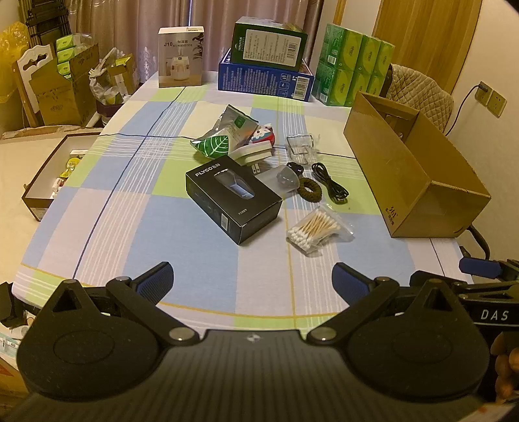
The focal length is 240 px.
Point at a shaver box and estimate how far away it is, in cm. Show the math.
Position in the image: (226, 189)
Edge pixels: (209, 216), (252, 173)
Size in the image = sqrt((252 - 209)^2 + (216 - 173)^2) = 61 px
Physical size: about 9.0 cm
Distance from the camera = focal length * physical size / size in the image = 240 * 9.0 / 61 = 35.4 cm
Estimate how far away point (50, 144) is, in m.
0.819
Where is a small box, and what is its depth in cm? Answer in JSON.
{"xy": [267, 43], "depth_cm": 56.1}
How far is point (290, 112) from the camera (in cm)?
63.0
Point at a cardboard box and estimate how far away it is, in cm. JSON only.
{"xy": [428, 192], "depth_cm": 29.4}
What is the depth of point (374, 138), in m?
0.439
